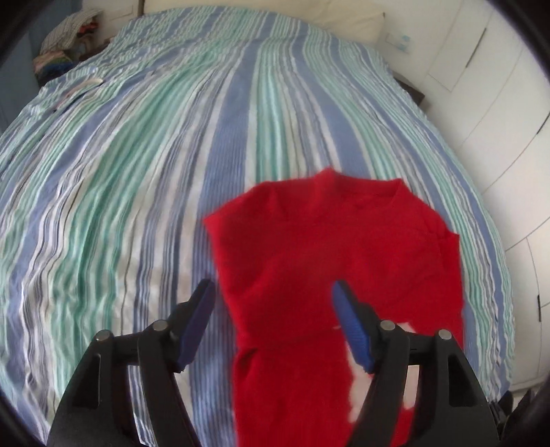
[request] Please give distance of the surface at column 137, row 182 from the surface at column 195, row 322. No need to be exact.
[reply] ~9 in
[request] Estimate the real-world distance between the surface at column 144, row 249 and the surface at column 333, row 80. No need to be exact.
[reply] ~28 in
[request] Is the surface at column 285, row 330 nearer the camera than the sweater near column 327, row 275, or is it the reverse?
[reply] the surface at column 285, row 330
